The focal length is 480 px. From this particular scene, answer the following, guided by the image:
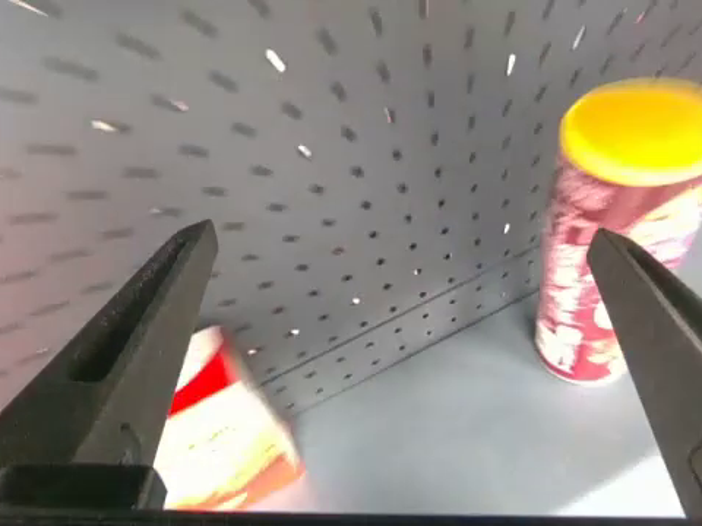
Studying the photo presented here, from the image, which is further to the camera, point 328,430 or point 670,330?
point 328,430

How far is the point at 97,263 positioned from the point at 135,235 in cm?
1.8

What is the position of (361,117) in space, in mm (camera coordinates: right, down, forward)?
(5, -63, 210)

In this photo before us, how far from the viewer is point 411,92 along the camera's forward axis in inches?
8.48

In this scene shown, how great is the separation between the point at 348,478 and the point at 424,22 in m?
0.281

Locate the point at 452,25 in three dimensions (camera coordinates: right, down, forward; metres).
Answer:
(0.043, -0.101, 0.206)

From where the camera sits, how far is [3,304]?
185 millimetres

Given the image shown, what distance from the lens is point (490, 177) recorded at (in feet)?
0.910

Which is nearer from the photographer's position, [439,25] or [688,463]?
[688,463]

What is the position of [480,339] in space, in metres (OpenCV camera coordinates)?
(0.105, 0.062, 0.389)

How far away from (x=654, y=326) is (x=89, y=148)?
171mm

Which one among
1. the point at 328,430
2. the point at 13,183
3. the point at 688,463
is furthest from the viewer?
the point at 328,430

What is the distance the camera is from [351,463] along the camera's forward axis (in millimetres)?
337

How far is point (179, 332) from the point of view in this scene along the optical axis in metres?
0.105

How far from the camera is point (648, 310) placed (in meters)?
0.096

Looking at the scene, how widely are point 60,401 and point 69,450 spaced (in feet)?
0.034

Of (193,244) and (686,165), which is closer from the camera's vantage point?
(193,244)

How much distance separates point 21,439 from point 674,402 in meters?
0.108

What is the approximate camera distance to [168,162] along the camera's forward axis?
18.1cm

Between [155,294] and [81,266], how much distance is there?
0.365 feet

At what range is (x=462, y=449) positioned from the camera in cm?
33.3

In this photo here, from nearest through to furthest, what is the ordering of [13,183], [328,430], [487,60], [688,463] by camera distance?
[688,463] → [13,183] → [487,60] → [328,430]

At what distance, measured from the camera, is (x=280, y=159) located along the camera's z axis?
20.3 cm
